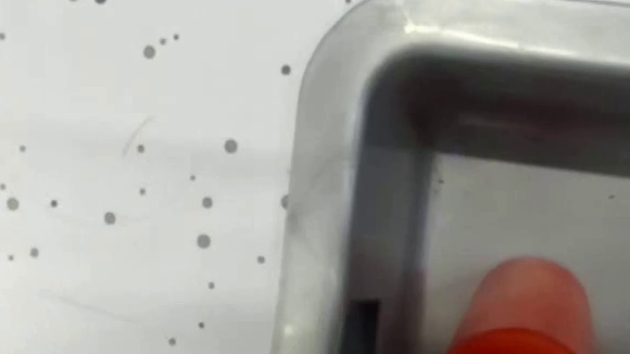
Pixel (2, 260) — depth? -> That's 20.1 cm.
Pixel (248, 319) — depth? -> That's 18.4 cm.
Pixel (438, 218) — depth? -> That's 23.3 cm.
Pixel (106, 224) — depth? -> That's 19.4 cm.
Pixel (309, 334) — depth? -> That's 17.6 cm.
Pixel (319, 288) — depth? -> That's 17.6 cm.
